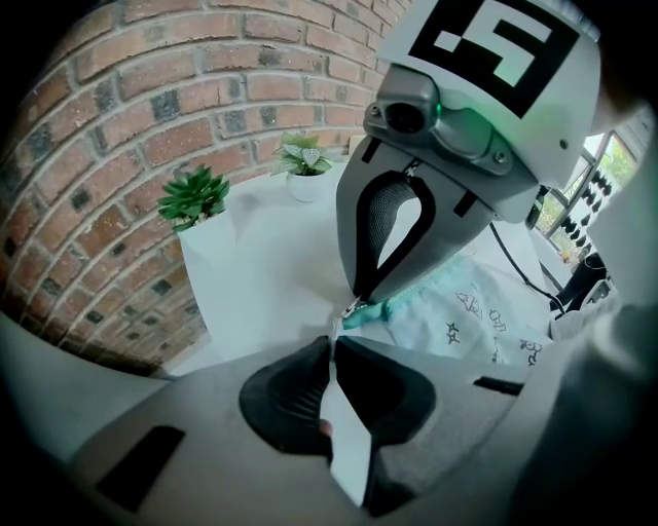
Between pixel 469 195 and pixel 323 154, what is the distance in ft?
0.534

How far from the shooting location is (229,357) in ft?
0.306

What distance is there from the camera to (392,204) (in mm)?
120

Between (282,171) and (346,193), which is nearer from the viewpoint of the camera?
(346,193)

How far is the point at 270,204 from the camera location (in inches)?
8.38

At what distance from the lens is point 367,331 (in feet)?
0.363

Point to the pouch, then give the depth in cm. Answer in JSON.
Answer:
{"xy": [469, 317], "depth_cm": 9.2}

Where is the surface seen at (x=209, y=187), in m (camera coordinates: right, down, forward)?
(-0.106, -0.065, 0.108)

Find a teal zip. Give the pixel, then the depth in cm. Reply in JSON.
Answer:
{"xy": [382, 307], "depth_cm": 11.6}

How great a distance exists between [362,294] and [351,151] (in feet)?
1.470

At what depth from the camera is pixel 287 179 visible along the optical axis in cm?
19.5

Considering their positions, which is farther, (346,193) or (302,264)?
(302,264)

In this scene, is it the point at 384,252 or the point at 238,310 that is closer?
the point at 238,310

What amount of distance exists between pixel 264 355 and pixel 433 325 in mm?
124

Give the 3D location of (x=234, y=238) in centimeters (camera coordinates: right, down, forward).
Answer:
(-11.0, -2.6, 16.0)

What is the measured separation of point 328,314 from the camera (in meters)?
0.122

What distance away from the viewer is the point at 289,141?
0.553ft

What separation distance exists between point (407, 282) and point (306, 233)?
12.0 cm

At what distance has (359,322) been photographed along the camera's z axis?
10.9 cm
